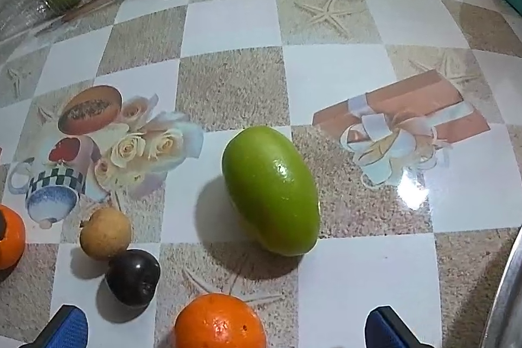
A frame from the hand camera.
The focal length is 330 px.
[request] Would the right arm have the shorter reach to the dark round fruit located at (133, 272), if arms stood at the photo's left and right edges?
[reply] No
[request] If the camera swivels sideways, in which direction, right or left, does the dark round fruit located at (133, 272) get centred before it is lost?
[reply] Left
